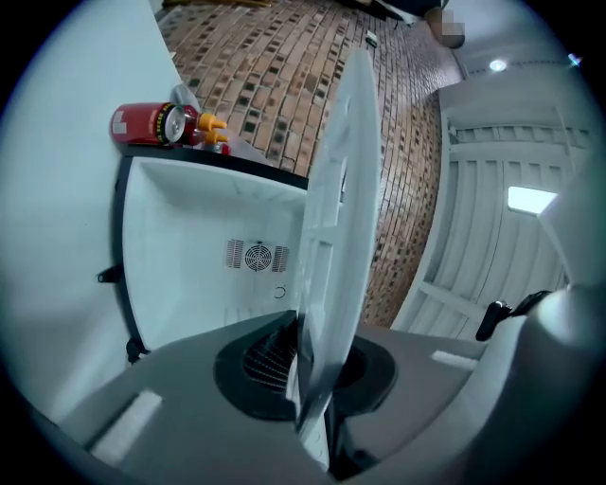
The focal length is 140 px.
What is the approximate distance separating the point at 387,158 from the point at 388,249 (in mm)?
571

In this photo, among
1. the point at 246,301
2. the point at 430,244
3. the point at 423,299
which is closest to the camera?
the point at 246,301

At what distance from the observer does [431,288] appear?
1.135m

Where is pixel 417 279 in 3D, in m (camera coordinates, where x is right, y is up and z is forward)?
(1.131, -0.380, 1.161)

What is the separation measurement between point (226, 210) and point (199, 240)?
0.384 feet

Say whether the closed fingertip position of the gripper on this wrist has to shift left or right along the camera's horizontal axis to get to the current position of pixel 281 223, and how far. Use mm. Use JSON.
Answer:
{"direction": "left", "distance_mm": 72}

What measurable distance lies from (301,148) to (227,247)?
0.480 m

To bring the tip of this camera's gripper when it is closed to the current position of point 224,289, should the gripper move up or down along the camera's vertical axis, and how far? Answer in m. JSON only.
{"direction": "down", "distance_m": 0.099}

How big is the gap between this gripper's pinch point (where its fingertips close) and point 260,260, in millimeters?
350

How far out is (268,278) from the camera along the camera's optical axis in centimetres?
45.2

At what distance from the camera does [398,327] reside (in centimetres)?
131.5

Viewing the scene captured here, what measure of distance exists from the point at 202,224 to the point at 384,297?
1247mm

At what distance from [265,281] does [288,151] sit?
1.657 feet

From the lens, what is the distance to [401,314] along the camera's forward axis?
1231 millimetres

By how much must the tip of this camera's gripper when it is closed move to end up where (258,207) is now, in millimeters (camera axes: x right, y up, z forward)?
(-134, 151, 286)

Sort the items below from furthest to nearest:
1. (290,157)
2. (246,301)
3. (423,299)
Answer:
1. (423,299)
2. (290,157)
3. (246,301)

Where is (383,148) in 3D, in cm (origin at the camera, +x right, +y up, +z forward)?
(46.7, 53.6, 66.6)

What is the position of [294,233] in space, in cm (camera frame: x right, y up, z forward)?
(-2.4, 2.6, 45.1)

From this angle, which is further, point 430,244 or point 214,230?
point 430,244

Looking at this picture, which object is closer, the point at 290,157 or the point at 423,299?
the point at 290,157

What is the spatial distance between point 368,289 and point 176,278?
1017 millimetres

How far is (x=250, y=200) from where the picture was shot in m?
0.376

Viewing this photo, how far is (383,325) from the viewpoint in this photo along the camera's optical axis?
44.86 inches

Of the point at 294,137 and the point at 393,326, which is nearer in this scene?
the point at 294,137

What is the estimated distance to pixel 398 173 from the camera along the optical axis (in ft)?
2.448

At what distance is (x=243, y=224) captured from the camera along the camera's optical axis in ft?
1.295

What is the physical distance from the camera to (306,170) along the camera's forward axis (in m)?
0.559
